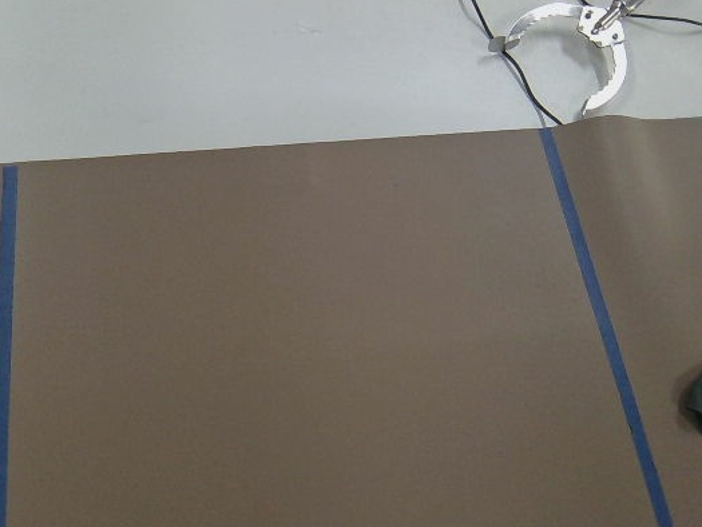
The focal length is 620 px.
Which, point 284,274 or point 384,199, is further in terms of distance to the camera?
point 384,199

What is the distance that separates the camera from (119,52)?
60.5 centimetres

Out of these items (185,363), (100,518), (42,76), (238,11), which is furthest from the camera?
(238,11)

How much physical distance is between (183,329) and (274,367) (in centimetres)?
6.5

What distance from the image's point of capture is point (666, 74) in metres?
0.685

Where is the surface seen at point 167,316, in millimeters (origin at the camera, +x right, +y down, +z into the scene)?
(-121, 35, 407)

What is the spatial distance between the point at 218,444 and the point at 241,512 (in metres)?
0.043

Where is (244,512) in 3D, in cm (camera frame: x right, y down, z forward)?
(-6.4, 15.0, 36.8)

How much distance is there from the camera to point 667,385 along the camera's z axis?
0.436 metres

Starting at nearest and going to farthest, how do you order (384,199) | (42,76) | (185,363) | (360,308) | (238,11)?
(185,363) < (360,308) < (384,199) < (42,76) < (238,11)

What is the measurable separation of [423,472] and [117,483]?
0.614 feet

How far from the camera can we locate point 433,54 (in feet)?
2.140

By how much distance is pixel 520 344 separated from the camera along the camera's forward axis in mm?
433

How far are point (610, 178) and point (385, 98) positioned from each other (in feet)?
0.770

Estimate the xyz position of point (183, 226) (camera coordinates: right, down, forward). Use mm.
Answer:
(-117, -26, 432)

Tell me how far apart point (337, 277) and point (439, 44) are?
34.2 cm

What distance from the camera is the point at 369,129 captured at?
608 mm

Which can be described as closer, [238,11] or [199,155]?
[199,155]

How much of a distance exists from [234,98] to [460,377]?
1.159ft

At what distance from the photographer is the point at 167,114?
0.587 metres

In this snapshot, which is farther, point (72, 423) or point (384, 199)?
point (384, 199)

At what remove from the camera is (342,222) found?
450mm

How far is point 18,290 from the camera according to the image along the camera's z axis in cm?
40.0
